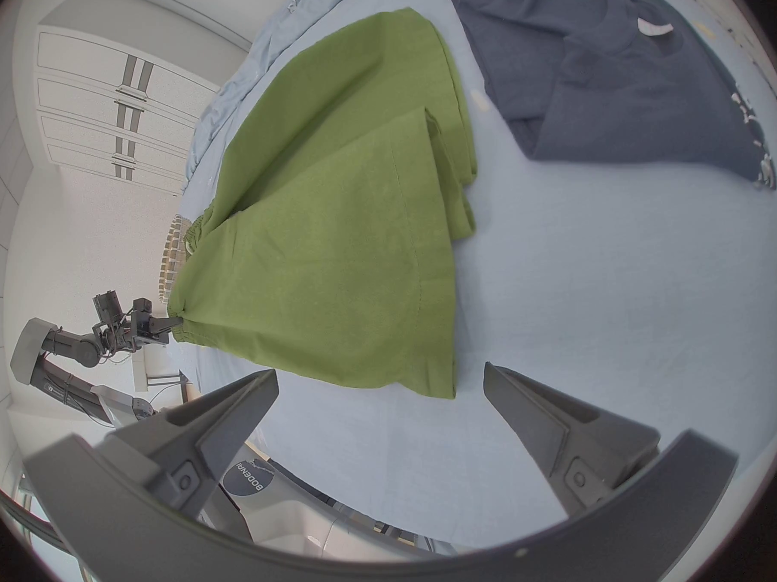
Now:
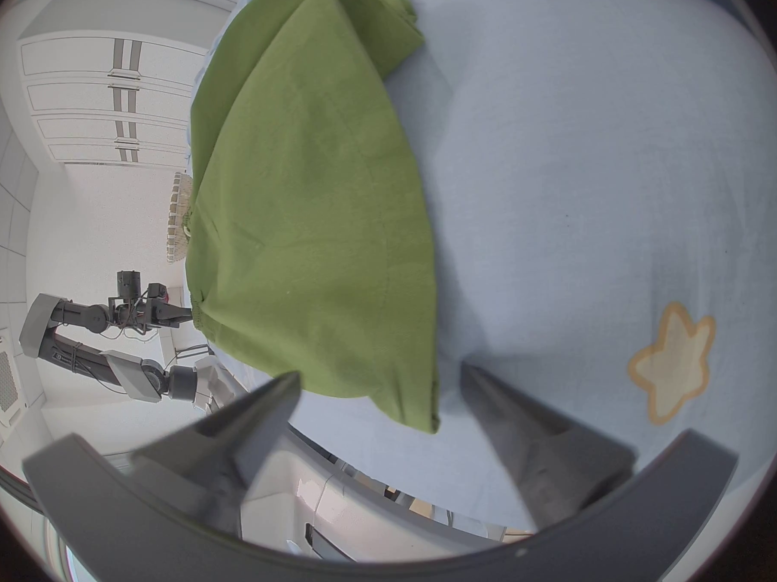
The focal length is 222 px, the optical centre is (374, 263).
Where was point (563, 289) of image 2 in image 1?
[498, 417]
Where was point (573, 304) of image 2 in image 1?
[503, 424]
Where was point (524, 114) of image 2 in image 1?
[493, 317]
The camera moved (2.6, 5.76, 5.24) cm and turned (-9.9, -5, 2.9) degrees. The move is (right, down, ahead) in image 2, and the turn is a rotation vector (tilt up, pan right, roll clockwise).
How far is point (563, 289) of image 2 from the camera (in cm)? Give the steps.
In image 1: (498, 417)
Lens distortion: too large to triangulate
Estimated depth: about 5.5 cm
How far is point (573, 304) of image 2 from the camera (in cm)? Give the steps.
In image 1: (503, 424)
Lens distortion: too large to triangulate
Estimated depth: about 5.2 cm
